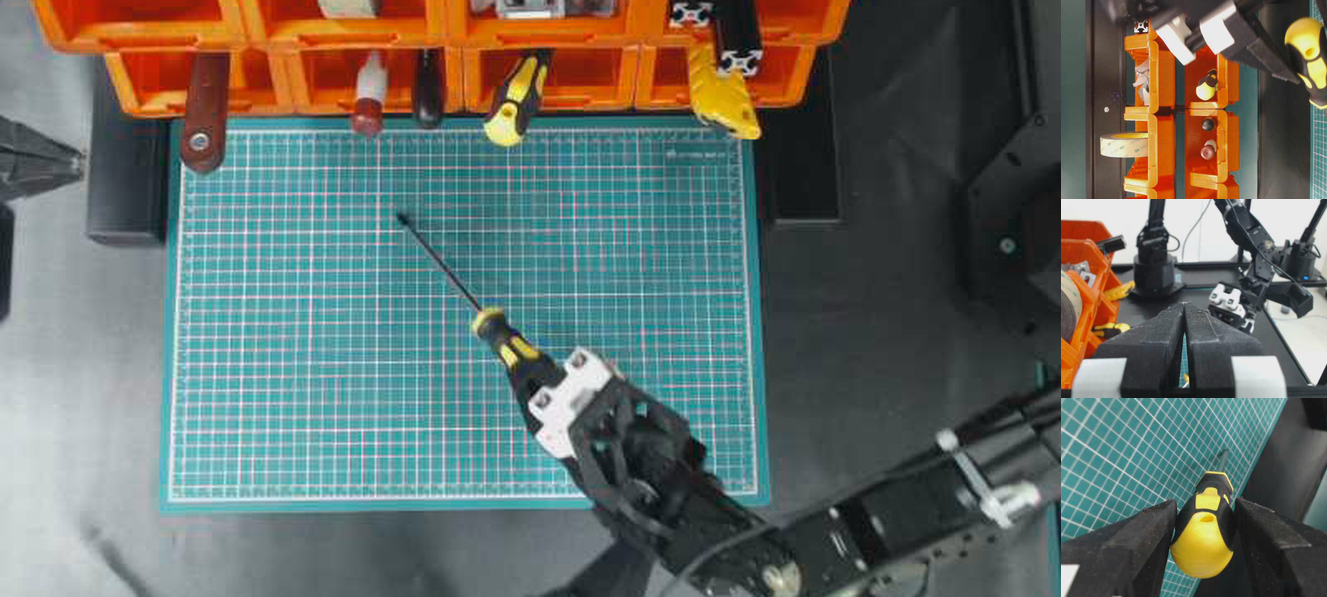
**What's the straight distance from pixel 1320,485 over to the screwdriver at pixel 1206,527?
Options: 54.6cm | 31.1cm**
54.6cm

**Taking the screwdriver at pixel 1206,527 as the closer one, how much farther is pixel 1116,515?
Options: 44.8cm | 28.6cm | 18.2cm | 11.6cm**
11.6cm

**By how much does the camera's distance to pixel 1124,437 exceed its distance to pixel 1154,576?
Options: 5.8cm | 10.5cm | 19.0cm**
10.5cm

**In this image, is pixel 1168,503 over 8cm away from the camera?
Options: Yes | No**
Yes

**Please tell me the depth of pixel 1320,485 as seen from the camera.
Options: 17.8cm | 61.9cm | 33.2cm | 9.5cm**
61.9cm

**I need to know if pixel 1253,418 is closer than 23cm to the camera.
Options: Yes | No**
No

